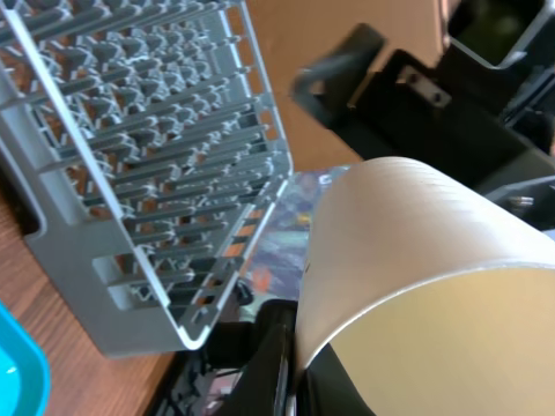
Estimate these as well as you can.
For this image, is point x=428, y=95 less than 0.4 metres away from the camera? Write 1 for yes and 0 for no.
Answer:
1
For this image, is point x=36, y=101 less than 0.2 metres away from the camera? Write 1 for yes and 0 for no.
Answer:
0
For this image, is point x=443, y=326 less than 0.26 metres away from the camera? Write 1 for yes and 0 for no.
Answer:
1
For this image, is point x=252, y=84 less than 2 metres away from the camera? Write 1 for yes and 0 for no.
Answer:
1
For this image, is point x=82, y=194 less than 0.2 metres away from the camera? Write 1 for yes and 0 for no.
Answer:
0
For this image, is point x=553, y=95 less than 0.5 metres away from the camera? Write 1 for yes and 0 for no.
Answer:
1
